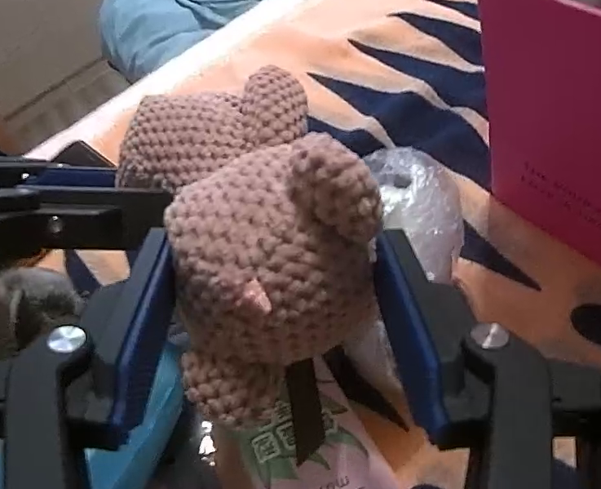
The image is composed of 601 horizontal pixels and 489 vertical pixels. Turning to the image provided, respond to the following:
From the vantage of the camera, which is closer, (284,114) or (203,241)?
(203,241)

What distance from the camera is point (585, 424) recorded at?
0.07 metres

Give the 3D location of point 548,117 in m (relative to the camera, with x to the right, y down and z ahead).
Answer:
(0.083, -0.038, 0.149)

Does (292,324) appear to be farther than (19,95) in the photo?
No

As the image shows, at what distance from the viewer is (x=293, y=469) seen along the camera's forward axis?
0.15 metres

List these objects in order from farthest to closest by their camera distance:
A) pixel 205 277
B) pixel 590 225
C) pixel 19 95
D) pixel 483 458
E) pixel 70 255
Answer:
pixel 19 95 > pixel 70 255 > pixel 590 225 > pixel 205 277 > pixel 483 458

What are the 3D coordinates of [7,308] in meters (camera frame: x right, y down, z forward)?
(-0.115, 0.032, 0.176)

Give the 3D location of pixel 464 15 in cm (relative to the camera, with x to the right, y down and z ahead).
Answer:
(11.3, -14.8, 29.9)

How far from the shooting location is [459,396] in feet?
0.25

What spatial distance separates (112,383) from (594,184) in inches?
6.07

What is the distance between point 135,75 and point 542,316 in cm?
78.1

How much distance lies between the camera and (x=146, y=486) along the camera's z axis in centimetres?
17.2

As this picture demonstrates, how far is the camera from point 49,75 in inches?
74.21

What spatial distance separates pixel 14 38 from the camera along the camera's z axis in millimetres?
1703

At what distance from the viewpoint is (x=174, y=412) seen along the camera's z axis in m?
0.17

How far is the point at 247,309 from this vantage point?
0.344 feet

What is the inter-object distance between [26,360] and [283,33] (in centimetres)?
32.6

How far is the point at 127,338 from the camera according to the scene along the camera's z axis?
0.08 metres

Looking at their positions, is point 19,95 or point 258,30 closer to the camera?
point 258,30

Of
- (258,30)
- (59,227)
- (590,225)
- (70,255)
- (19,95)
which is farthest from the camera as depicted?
(19,95)

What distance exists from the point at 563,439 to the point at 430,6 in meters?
0.29

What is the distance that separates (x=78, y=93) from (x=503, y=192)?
2.13 m

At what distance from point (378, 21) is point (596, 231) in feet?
0.74
